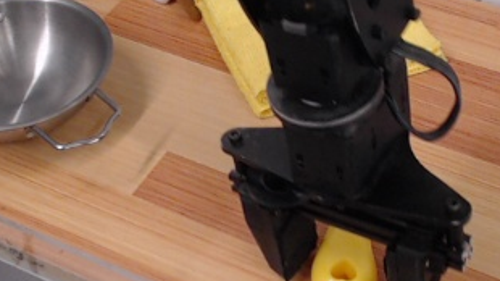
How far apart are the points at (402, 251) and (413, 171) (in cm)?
2.9
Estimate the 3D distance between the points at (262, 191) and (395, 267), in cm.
6.0
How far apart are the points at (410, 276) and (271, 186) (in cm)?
6.5
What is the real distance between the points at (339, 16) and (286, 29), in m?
0.017
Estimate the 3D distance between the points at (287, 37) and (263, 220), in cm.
10.2
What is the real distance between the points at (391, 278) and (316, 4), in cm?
11.5
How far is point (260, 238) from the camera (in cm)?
39.6
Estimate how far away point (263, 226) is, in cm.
38.8
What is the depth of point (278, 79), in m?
0.324
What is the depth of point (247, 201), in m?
0.381
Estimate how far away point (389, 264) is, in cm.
35.8
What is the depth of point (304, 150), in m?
0.344
